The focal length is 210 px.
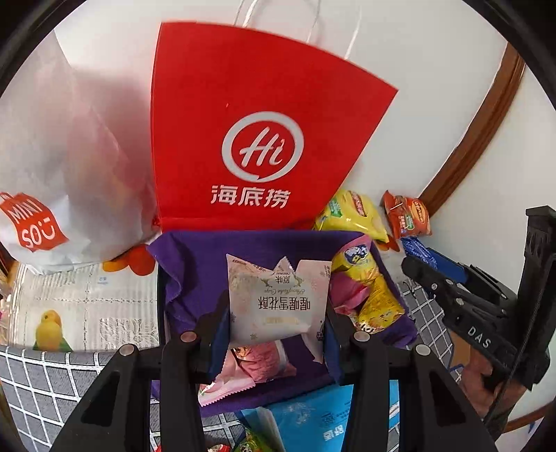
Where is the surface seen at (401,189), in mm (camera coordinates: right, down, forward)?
(353, -145, 502)

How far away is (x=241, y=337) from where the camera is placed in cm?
9.7

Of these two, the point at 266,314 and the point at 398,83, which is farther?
the point at 398,83

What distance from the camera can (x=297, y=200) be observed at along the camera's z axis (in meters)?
0.270

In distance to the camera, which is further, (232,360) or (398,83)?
(398,83)

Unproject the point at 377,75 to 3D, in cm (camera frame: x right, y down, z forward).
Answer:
(16.8, -26.9, 23.7)

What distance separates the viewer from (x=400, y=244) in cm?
45.3

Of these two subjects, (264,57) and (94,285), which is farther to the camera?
(94,285)

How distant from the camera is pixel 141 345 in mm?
184

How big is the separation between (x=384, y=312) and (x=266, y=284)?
0.210m

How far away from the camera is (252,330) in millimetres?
97

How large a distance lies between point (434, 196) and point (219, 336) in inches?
27.20

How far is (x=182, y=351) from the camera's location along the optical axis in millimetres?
64

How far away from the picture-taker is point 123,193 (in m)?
0.197

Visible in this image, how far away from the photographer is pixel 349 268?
0.273 metres

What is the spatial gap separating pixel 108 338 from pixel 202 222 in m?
0.190

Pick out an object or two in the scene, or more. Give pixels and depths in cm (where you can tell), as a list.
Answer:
- white plastic bag (52, 167)
- red paper bag (250, 125): 17.7 cm
- purple cloth-lined box (195, 264): 26.3 cm
- light blue pack (313, 421): 13.7 cm
- pale pink-white snack packet (278, 303): 9.6 cm

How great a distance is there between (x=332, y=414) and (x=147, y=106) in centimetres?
40.2
